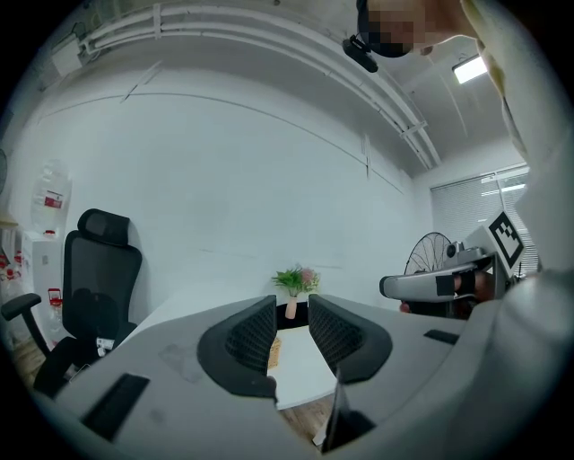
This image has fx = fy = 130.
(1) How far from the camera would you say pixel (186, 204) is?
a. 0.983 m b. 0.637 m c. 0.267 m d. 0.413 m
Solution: b
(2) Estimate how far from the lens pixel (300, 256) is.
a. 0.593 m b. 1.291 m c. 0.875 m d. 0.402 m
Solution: c
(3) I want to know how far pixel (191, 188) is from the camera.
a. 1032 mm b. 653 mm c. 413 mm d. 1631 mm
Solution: b
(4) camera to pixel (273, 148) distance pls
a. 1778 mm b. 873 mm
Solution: b
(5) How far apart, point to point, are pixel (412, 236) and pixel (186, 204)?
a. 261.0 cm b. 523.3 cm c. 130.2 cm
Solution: a
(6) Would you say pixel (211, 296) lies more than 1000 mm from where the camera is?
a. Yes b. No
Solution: b
